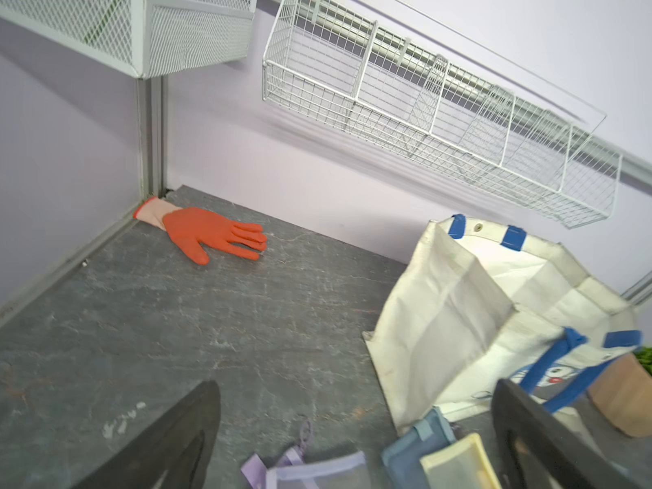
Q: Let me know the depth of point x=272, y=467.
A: 30.6 cm
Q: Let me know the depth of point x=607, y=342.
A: 32.5 cm
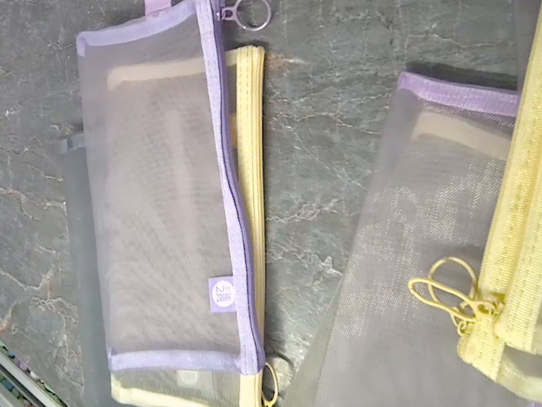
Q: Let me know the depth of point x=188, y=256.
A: 33.5 cm
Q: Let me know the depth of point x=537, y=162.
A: 23.1 cm
